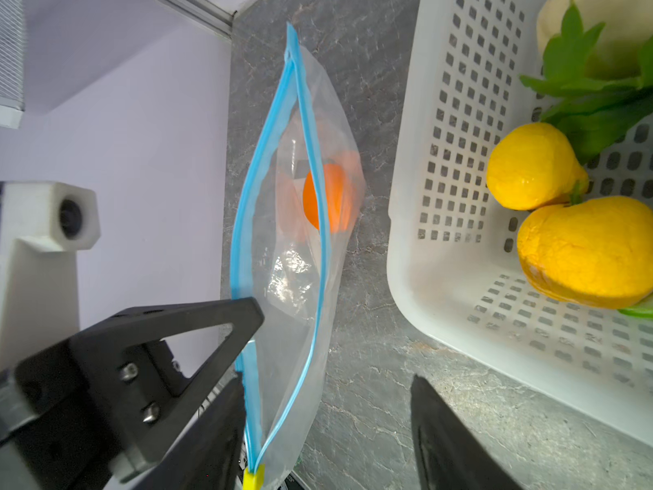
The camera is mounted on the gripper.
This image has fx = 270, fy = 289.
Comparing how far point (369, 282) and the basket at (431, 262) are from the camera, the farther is point (369, 282).
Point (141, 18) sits 48.9 centimetres from the camera.
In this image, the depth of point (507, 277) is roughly 21.4 centimetres.
